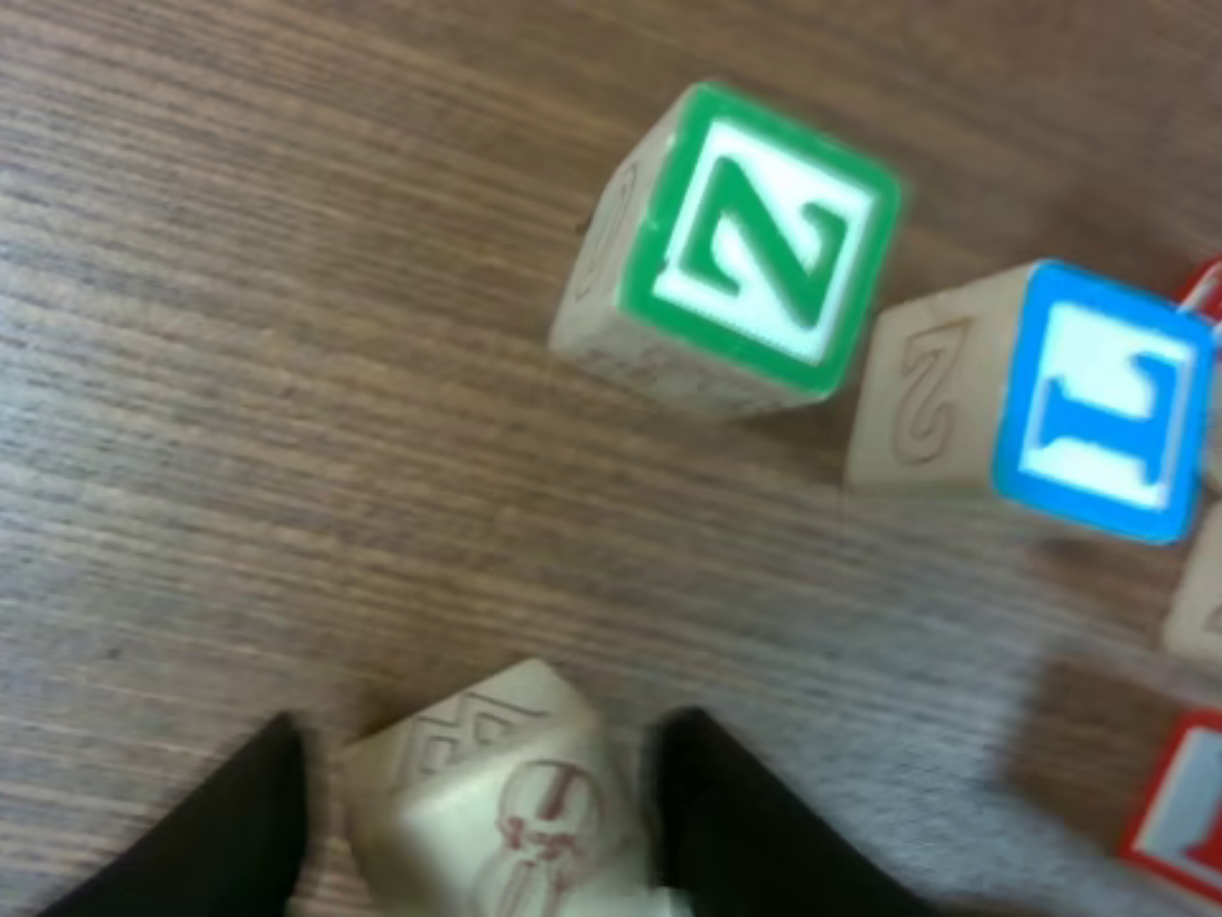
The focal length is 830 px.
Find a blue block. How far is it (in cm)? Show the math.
Position in the image: (1101, 431)
Opposite edges: (1085, 524), (1132, 289)
Apparent size = sqrt((1132 - 1085)^2 + (524 - 289)^2) = 240 px
Physical size ≈ 3.1 cm
Depth = focal length * physical size / apparent size = 830 * 3.1 / 240 = 10.7 cm
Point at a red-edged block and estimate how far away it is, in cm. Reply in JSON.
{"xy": [1220, 829], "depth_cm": 12.5}
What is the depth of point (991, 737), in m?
0.136
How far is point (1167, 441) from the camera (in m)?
0.106
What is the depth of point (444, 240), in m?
0.123
